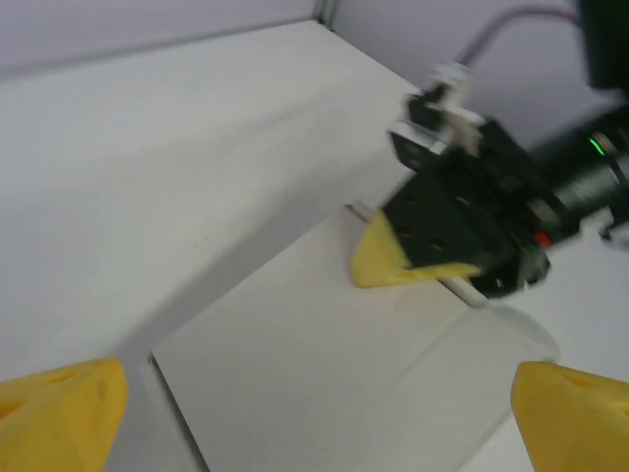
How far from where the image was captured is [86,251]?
0.935 feet

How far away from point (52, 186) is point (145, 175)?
0.073 m

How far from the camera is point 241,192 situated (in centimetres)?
36.7

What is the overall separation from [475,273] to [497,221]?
3.2 centimetres

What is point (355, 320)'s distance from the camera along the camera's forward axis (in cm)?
19.4

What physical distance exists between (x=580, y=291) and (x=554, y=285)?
33 mm

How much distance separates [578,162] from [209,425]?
21.2 centimetres

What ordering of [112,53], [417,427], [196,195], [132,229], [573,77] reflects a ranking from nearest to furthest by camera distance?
1. [417,427]
2. [132,229]
3. [196,195]
4. [112,53]
5. [573,77]

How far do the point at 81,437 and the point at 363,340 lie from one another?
0.430 ft

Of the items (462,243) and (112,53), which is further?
(112,53)

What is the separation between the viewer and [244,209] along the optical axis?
353 millimetres

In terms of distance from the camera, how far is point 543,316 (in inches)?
14.62

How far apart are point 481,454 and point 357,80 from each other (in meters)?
0.499

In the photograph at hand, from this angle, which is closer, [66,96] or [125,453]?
[125,453]

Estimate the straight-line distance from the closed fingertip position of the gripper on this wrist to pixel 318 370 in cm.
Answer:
9.3

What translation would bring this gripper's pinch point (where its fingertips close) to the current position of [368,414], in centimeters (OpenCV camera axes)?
(2.3, 4.4, 7.6)

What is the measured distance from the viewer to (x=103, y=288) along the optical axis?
271mm

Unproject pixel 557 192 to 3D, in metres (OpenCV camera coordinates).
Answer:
(0.117, -0.021, 0.182)

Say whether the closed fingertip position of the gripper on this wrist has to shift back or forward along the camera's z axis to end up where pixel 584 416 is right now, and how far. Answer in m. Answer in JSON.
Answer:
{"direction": "back", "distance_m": 0.024}

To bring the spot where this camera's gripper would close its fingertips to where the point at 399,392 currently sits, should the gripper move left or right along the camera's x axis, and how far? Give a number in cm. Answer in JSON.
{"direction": "right", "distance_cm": 3.8}

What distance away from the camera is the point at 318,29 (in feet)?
2.163

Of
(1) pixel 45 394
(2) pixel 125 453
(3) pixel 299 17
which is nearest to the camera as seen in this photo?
(1) pixel 45 394

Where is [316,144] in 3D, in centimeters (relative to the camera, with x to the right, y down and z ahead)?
(0.7, -10.7, 44.8)

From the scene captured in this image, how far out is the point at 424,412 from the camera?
0.167m

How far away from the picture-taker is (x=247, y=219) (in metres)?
0.348

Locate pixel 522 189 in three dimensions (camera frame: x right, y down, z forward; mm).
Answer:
(98, -22, 178)

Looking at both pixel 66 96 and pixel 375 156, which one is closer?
pixel 66 96
